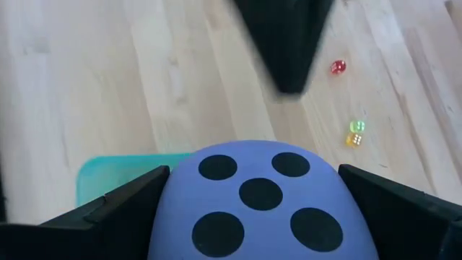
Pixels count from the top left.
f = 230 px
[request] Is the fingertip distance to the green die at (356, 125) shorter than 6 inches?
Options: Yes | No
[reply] No
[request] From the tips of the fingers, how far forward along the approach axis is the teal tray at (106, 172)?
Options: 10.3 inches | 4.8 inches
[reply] 4.8 inches
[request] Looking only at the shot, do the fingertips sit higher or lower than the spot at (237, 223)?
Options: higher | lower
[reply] higher
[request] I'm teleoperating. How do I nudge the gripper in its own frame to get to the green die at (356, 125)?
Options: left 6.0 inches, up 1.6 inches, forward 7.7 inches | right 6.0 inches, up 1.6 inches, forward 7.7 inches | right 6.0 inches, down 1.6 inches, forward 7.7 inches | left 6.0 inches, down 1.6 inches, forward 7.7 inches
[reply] right 6.0 inches, down 1.6 inches, forward 7.7 inches
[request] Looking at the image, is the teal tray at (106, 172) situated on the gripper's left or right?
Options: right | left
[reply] left
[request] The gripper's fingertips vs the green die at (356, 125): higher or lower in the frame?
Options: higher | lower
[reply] lower
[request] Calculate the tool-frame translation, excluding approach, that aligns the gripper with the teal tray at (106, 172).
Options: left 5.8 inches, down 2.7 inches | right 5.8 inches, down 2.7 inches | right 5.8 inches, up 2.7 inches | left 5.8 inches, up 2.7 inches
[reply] left 5.8 inches, down 2.7 inches
